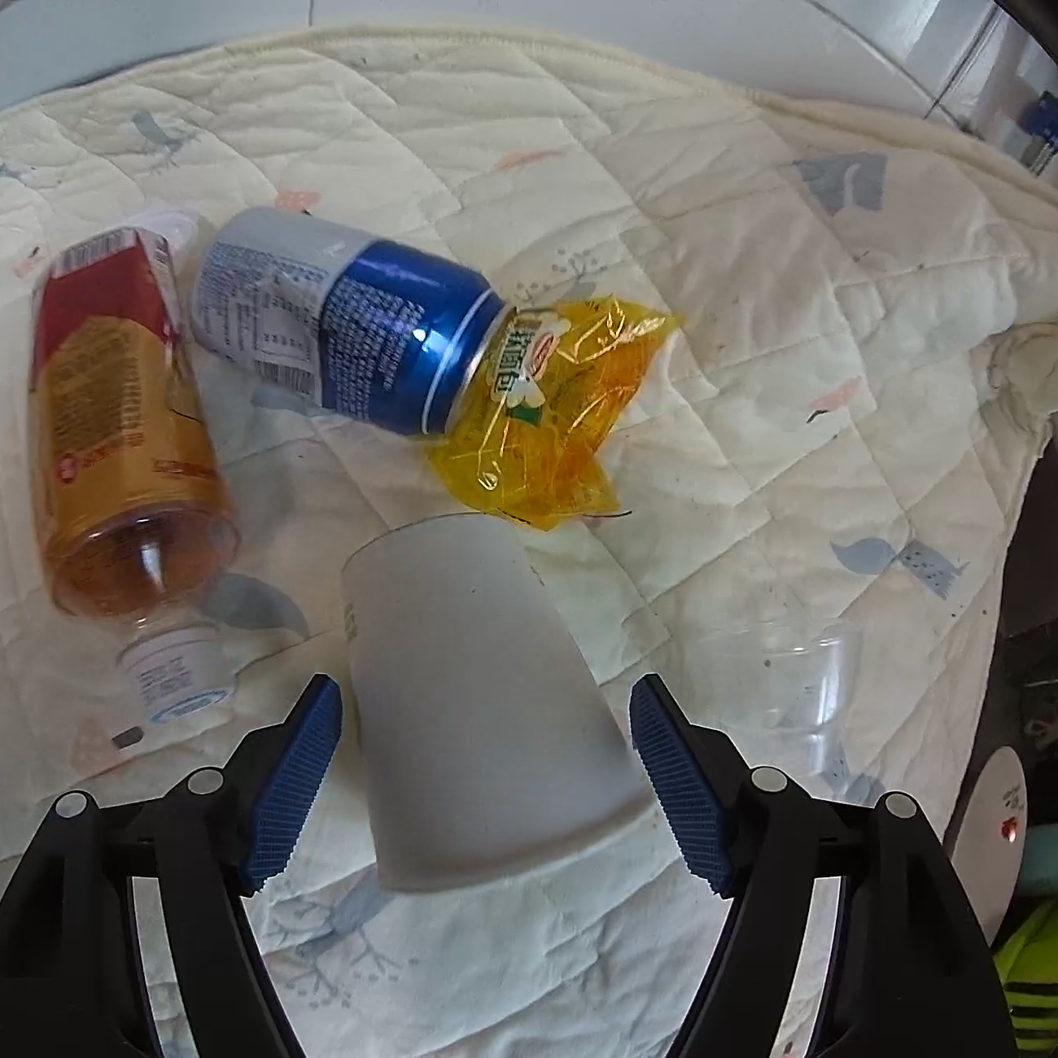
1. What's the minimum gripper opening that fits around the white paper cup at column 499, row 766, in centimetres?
5.5 cm
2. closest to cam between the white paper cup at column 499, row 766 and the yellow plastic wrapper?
the white paper cup
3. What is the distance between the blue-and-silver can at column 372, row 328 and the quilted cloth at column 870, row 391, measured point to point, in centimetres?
20.7 cm
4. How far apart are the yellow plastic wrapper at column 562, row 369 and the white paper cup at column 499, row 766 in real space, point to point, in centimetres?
13.0 cm
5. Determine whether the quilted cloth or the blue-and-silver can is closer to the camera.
the blue-and-silver can
